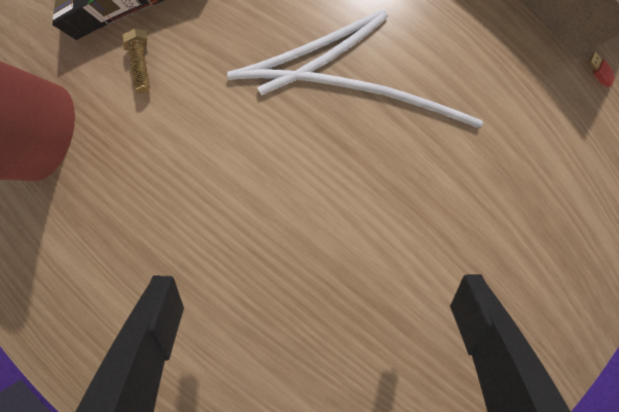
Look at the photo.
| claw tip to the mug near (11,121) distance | 190 mm |
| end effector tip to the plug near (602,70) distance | 269 mm |
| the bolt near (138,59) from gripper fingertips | 177 mm |
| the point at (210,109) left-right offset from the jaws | left 60 mm |
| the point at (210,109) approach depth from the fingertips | 106 mm |
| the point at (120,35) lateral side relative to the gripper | left |
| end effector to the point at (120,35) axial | 144 mm |
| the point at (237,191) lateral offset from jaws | left 43 mm |
